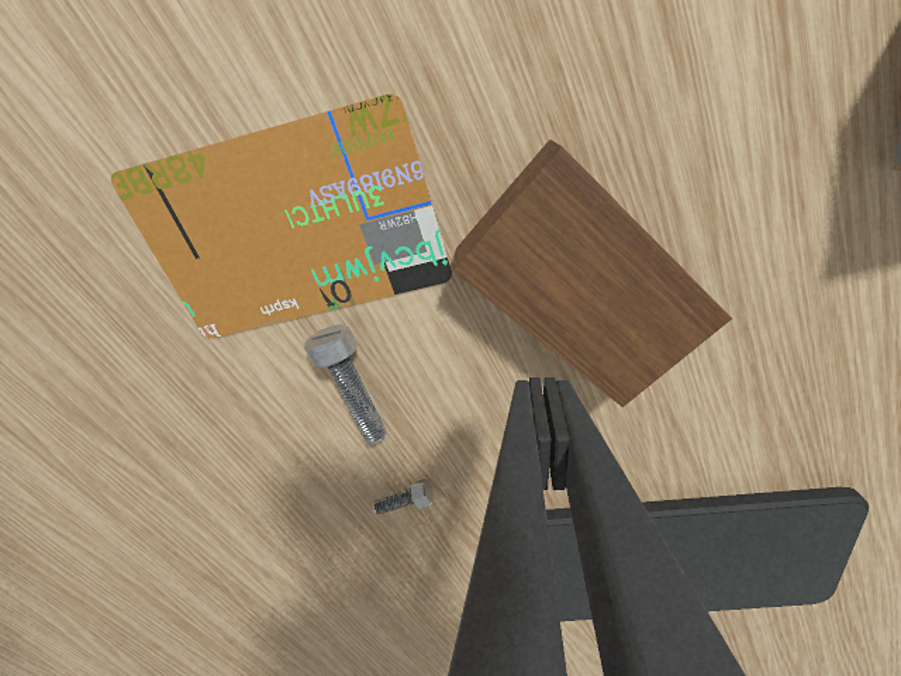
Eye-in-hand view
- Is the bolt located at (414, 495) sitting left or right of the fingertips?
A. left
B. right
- A
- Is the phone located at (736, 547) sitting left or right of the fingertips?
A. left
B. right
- B
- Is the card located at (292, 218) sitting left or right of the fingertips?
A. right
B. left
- B
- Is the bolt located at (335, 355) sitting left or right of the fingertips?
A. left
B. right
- A
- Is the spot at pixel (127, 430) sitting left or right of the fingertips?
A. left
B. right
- A
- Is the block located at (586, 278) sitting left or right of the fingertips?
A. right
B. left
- A
